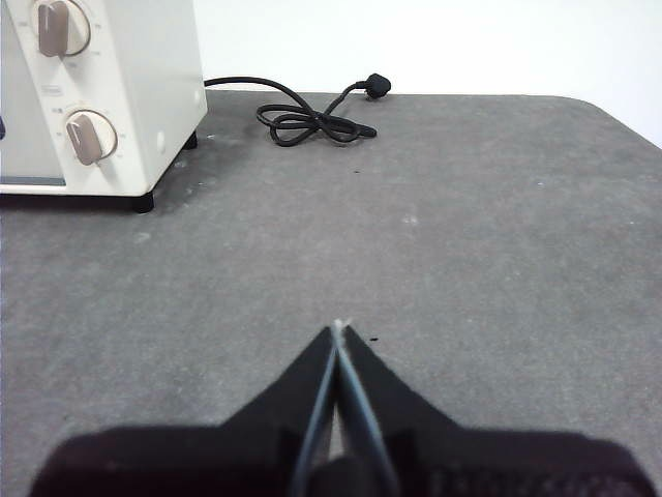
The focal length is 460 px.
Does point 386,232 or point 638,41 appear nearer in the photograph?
point 386,232

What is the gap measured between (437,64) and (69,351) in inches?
24.36

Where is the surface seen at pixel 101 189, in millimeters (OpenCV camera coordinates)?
(-188, -45, 371)

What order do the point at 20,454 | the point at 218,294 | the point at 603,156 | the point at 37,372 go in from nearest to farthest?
the point at 20,454, the point at 37,372, the point at 218,294, the point at 603,156

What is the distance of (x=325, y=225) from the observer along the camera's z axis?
0.400 meters

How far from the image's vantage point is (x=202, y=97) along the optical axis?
1.664ft

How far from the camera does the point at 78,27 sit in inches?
11.86

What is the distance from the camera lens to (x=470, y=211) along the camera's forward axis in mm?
426

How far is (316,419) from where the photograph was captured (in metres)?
0.086

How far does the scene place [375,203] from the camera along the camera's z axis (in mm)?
436

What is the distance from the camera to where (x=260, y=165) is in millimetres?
497

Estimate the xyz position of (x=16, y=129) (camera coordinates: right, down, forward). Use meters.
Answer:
(-0.239, -0.087, 0.346)

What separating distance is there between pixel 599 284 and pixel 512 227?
86mm

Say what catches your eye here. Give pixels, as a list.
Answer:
- cord (309,122)

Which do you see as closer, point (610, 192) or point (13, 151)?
point (13, 151)

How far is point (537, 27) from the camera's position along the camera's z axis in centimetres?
66.8

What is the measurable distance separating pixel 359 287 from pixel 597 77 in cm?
59.7

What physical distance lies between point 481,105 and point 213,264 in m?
0.504
